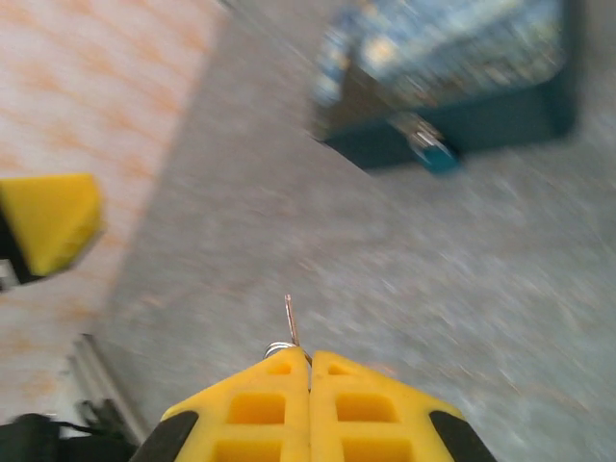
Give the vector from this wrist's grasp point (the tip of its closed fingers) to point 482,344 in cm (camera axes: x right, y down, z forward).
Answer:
(10.6, 3.7, 13.9)

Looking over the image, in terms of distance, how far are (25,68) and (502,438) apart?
0.763 m

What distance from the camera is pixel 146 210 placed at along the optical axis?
0.674m

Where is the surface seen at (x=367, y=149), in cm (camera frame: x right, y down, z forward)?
(4.3, -6.1, 29.6)

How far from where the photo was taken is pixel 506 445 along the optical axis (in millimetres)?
207

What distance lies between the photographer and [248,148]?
1.645ft

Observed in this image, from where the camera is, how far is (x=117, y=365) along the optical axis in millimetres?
556

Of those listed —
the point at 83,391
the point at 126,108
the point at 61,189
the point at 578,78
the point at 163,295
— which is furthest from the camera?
the point at 126,108

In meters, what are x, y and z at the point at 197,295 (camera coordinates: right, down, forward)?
(-0.143, 0.084, 0.469)

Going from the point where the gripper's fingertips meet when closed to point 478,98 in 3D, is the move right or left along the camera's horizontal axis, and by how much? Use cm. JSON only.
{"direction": "right", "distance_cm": 9.4}

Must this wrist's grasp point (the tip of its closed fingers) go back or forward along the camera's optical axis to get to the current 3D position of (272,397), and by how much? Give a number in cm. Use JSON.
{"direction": "back", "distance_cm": 2.2}

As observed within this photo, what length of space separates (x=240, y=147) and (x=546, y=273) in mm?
403

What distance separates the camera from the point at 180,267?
523 millimetres

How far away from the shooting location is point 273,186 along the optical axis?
0.434 m

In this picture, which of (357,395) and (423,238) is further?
(423,238)

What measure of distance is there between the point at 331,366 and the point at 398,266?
0.715 feet

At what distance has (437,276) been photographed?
26.7 cm

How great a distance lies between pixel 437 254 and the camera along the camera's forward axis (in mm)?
273

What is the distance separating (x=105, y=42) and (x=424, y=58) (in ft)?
2.076

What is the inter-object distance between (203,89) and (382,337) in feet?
1.887

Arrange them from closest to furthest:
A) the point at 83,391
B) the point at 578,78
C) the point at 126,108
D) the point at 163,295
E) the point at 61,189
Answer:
the point at 61,189
the point at 578,78
the point at 163,295
the point at 83,391
the point at 126,108

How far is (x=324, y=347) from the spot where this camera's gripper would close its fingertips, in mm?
229

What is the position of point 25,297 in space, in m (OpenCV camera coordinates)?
(-0.483, 0.118, 0.627)

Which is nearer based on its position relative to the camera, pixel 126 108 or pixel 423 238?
pixel 423 238

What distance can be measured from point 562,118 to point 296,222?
241 millimetres

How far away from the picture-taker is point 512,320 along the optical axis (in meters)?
0.226

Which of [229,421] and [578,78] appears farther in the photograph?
[578,78]
